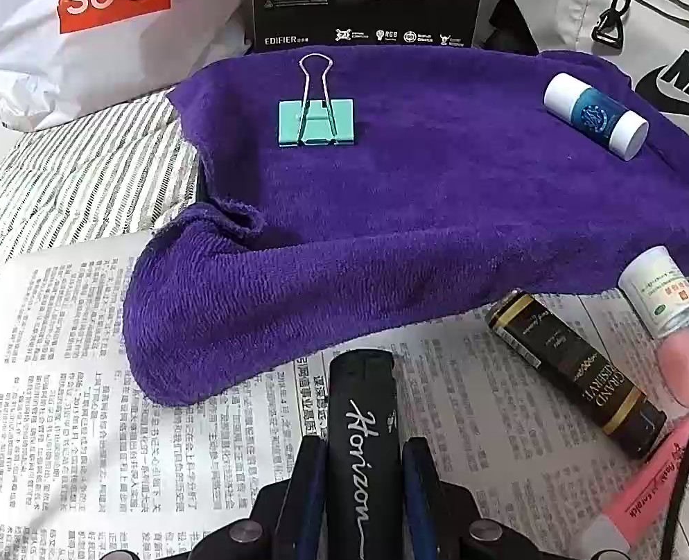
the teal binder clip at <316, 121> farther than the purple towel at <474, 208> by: 3.1 cm
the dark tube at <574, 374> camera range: 12.9 cm
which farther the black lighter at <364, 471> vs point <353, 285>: point <353, 285>
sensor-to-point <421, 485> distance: 8.6 cm
